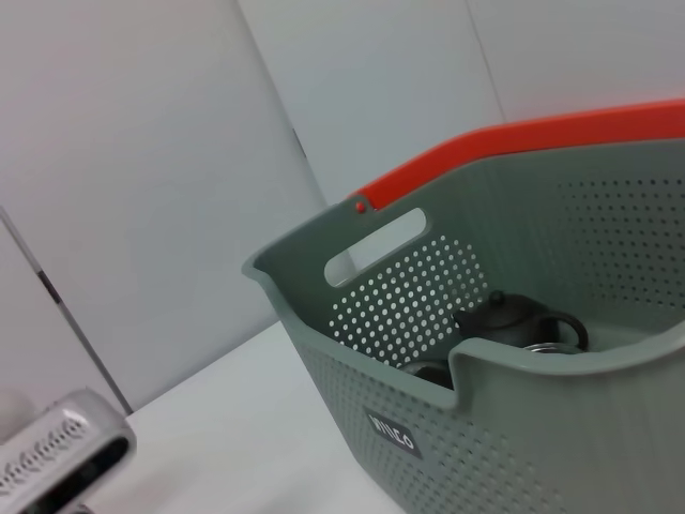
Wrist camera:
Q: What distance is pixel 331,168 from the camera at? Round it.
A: 88 cm
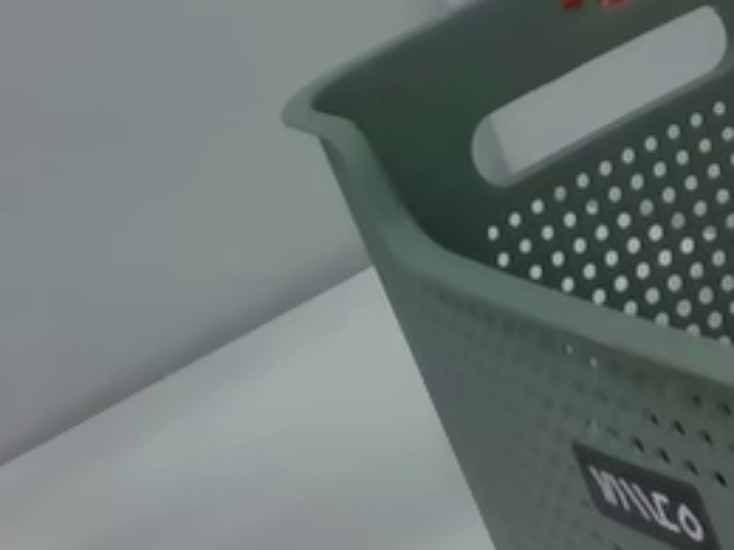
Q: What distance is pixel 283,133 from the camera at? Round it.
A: 97 cm
